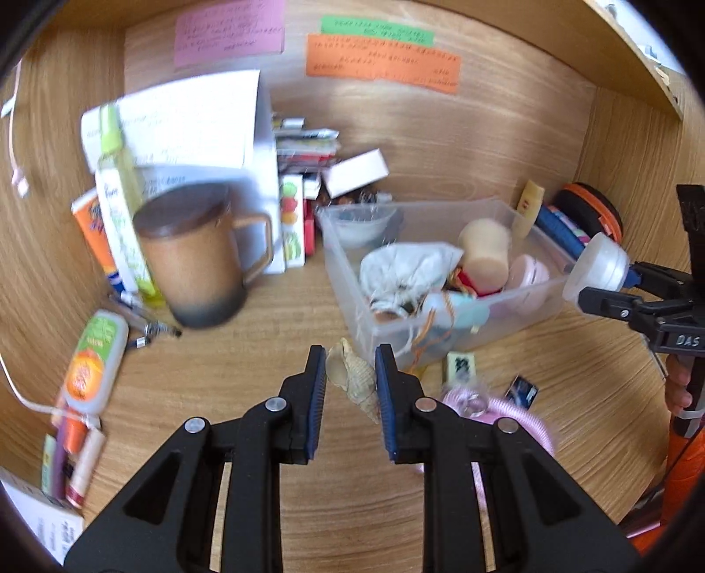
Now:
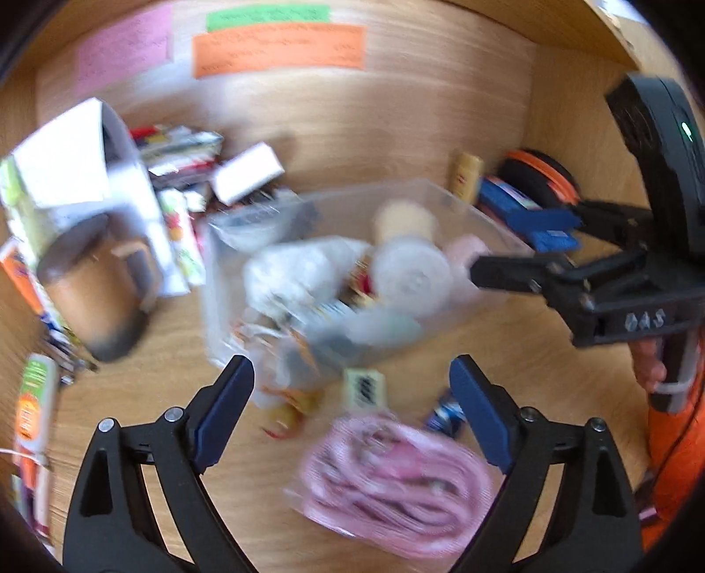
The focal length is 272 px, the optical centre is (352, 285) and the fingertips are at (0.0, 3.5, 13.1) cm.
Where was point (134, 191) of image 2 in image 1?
[258, 169]
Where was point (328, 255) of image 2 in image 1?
[442, 256]
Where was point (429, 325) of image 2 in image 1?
[504, 325]
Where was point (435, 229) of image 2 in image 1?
[510, 247]
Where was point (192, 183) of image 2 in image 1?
[309, 171]
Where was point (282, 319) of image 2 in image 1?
[405, 303]
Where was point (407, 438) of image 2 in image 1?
[501, 410]
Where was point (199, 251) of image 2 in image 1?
[304, 237]
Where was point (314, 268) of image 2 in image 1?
[432, 265]
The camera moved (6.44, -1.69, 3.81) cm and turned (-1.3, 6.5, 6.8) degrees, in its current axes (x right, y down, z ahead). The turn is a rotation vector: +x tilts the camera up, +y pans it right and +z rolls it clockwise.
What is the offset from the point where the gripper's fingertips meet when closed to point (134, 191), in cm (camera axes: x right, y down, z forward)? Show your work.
Same point in image 1: (258, 169)
Lens distortion: too large to triangulate
Estimated depth ≈ 16.4 cm
Right of the camera ≈ -18.4 cm
Down from the camera ≈ -7.9 cm
From the fingertips = (right, down, depth) − fingertips = (-18.4, -7.9, 16.4) − (0.0, 3.5, 13.1) = (-18.4, -11.4, 3.3) cm
Is that point where the fingertips would close? no
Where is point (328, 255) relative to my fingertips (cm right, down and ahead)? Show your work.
Same point in image 1: (442, 256)
Lens distortion: small
Corrected for the turn = (442, 256) rotated by (1.3, -6.5, -6.8) degrees = (405, 242)
Disparity in x = 405 − 328 = 77 px
Pixels from centre = 405 − 352 = 53 px
Depth = (focal length × move right − pixels from centre × move ahead) ÷ disparity = (272 × 6.44 − 53 × 3.81) ÷ 77 = (1751.68 − 201.93) ÷ 77 = 1549.75 ÷ 77 = 20.1 cm
Right of the camera = (x − centre x) × depth ÷ focal length = (328 − 352) × 20.1 ÷ 272 = -1.8 cm
Down from the camera = (y − centre y) × depth ÷ focal length = (255 − 285) × 20.1 ÷ 272 = -2.2 cm
From the fingertips = (right, down, depth) − fingertips = (-1.8, -2.2, 20.1) − (0.0, 3.5, 13.1) = (-1.8, -5.7, 7.0) cm
Is that point where the fingertips would close? no
